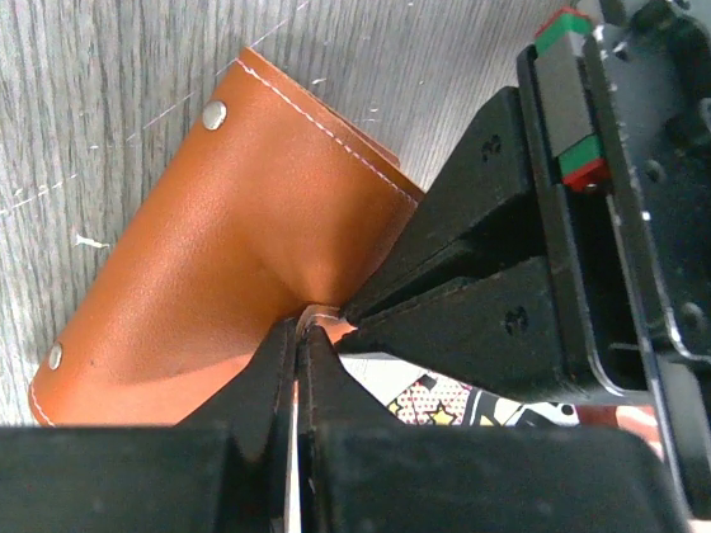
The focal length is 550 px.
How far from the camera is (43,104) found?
0.102 m

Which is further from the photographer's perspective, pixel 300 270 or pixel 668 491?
pixel 300 270

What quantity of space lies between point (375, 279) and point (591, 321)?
2.62 inches

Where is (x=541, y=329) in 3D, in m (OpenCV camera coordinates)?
(0.028, 0.009, 0.085)

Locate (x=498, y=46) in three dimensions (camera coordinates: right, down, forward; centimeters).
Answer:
(4.0, -6.2, 15.9)

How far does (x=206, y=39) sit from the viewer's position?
11.2 centimetres

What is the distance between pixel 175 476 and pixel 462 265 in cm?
8.7

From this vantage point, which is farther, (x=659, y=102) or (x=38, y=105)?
(x=38, y=105)

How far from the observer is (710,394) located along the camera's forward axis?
0.069 m

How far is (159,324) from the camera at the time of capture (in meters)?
0.128

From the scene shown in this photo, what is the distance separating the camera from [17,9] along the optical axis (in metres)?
0.091

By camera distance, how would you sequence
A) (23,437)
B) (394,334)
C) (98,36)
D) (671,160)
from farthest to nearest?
(394,334), (98,36), (671,160), (23,437)

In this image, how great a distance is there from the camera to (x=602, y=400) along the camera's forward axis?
7.9 centimetres

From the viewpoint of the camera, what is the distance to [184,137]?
12.3 centimetres

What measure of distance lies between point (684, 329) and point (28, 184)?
11.8 centimetres

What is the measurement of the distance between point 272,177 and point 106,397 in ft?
0.227

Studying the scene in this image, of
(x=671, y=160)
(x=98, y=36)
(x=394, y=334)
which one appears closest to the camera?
(x=671, y=160)

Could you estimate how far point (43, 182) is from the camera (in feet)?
0.365

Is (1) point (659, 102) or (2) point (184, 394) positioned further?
(2) point (184, 394)

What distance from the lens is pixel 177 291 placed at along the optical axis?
0.125 metres

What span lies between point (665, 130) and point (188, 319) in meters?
0.103

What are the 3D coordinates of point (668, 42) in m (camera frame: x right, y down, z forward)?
(0.046, -0.033, 0.085)

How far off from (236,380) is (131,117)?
61 millimetres
